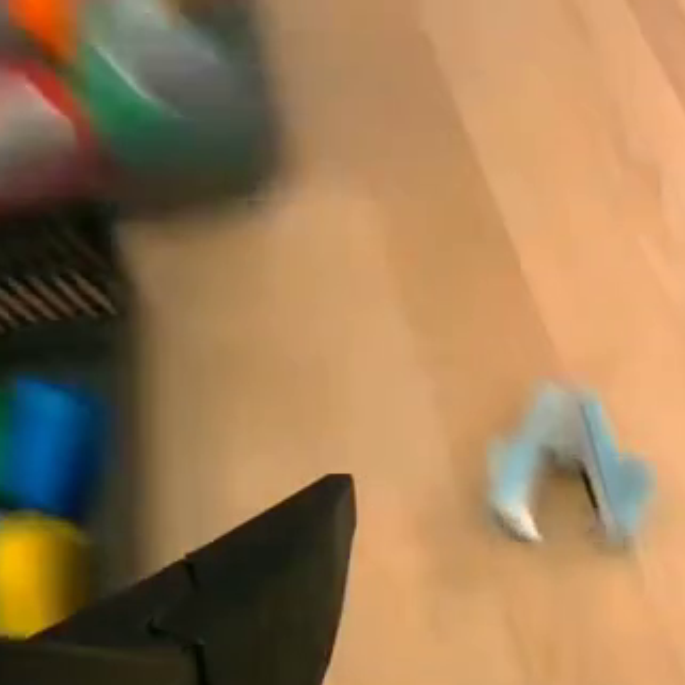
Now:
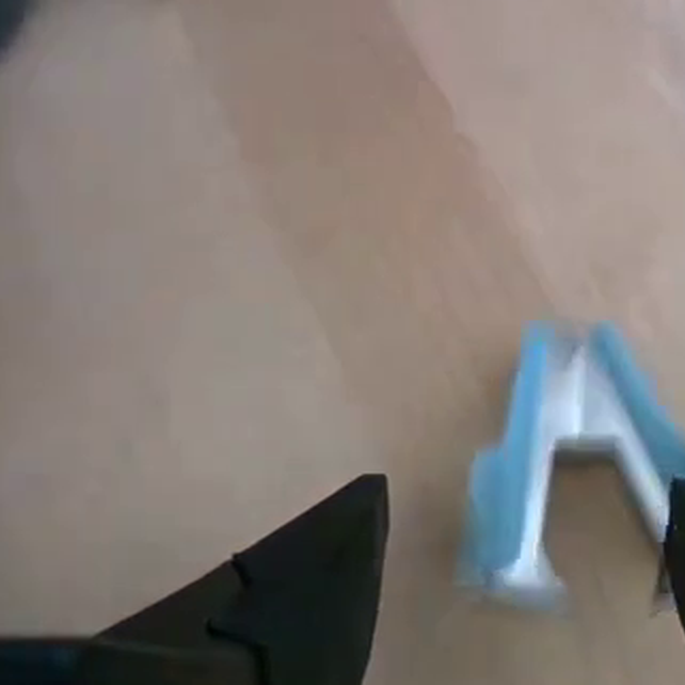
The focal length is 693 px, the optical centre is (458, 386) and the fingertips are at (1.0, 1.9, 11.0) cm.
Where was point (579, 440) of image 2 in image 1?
[561, 447]
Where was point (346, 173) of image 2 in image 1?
[452, 289]
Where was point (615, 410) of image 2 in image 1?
[584, 435]
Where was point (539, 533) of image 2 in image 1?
[527, 496]
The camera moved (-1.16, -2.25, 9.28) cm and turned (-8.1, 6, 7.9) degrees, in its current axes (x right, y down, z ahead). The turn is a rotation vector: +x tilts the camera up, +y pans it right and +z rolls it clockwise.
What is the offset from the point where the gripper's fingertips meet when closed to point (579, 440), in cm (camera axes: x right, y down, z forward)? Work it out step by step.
Match in image 1: (561, 447)
Lens distortion: small
Without the rotation = (561, 447) rotated by (8.1, -6, -7.9) degrees = (488, 339)
Shift in y = 339 - 440 = -101 px
Pixels from centre = 339 - 386 = -47 px
Depth = (focal length × move down - pixels from centre × move ahead) / shift = (693 × (-2.25) - (-47) × 9.28) / (-101) = (-1559.25 - (-436.16)) / (-101) = -1123.09 / (-101) = 11.1 cm
Right of the camera = (x - centre x) × depth / focal length = (579 - 458) × 11.1 / 693 = 1.9 cm
Down from the camera = (y - centre y) × depth / focal length = (440 - 386) × 11.1 / 693 = 0.9 cm
From the fingertips = (right, down, depth) - fingertips = (1.9, 0.9, 11.1) - (1.0, 1.9, 11.0) = (0.9, -1.0, 0.1) cm
Is that point where the fingertips would close? yes
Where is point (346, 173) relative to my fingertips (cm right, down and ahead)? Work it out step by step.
Match in image 1: (452, 289)
Lens distortion: small, but the shift is too small to rely on once the turn is undone
Depth ≈ 15.1 cm
Right of the camera = (x - centre x) × depth / focal length = (346 - 458) × 15.1 / 693 = -2.4 cm
Down from the camera = (y - centre y) × depth / focal length = (173 - 386) × 15.1 / 693 = -4.6 cm
From the fingertips = (right, down, depth) - fingertips = (-2.4, -4.6, 15.1) - (1.0, 1.9, 11.0) = (-3.4, -6.5, 4.1) cm
Is that point where the fingertips would close? no
